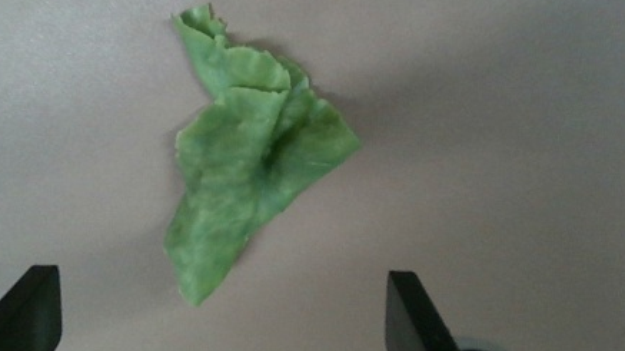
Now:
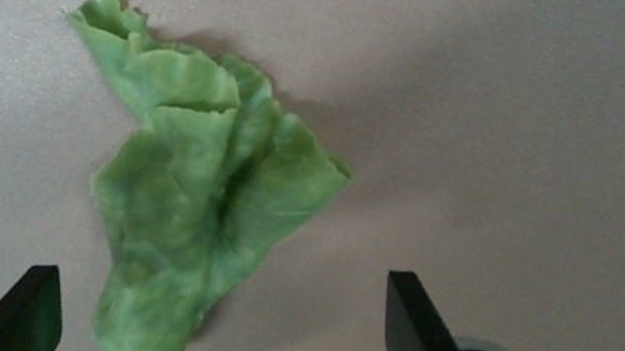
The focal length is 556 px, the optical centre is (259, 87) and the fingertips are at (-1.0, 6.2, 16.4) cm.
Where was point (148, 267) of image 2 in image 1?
[217, 196]
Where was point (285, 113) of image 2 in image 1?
[318, 99]
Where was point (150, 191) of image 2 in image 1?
[224, 143]
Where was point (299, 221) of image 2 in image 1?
[325, 170]
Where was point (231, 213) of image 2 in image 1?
[276, 164]
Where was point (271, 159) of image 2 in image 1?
[307, 128]
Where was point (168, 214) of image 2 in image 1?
[235, 159]
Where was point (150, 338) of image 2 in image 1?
[213, 248]
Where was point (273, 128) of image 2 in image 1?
[309, 108]
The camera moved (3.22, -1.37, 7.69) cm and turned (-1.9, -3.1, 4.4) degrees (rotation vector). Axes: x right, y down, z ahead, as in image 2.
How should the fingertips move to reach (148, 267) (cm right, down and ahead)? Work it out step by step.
Same point in image 1: (217, 196)
Lens distortion: small
Without the rotation = (217, 196) rotated by (1.9, 3.1, -4.4) degrees = (255, 178)
Disparity in x = 255 - 148 = 107 px
Pixels from centre = 255 - 259 = -4 px
Depth = (focal length · move right - pixels from centre · move ahead) / disparity = (556 · 3.22 - (-4) · 7.69) / 107 = (1790.32 - (-30.76)) / 107 = 1821.08 / 107 = 17.0 cm
Right of the camera = (x - centre x) · depth / focal length = (148 - 259) · 17.0 / 556 = -3.4 cm
Down from the camera = (y - centre y) · depth / focal length = (267 - 87) · 17.0 / 556 = 5.5 cm
From the fingertips = (right, down, depth) - fingertips = (-3.4, 5.5, 17.0) - (-1.0, 6.2, 16.4) = (-2.4, -0.7, 0.6) cm
Between the fingers? maybe
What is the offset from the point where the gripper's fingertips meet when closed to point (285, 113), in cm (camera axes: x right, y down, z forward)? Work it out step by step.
Same point in image 1: (318, 99)
Lens distortion: small
Without the rotation = (318, 99) rotated by (1.9, 3.1, -4.4) degrees = (349, 75)
Disparity in x = 349 - 285 = 64 px
Pixels from centre = 349 - 259 = 90 px
Depth = (focal length · move right - pixels from centre · move ahead) / disparity = (556 · 3.22 - 90 · 7.69) / 64 = (1790.32 - 692.1) / 64 = 1098.22 / 64 = 17.2 cm
Right of the camera = (x - centre x) · depth / focal length = (285 - 259) · 17.2 / 556 = 0.8 cm
Down from the camera = (y - centre y) · depth / focal length = (113 - 87) · 17.2 / 556 = 0.8 cm
From the fingertips = (right, down, depth) - fingertips = (0.8, 0.8, 17.2) - (-1.0, 6.2, 16.4) = (1.8, -5.4, 0.8) cm
Between the fingers? no
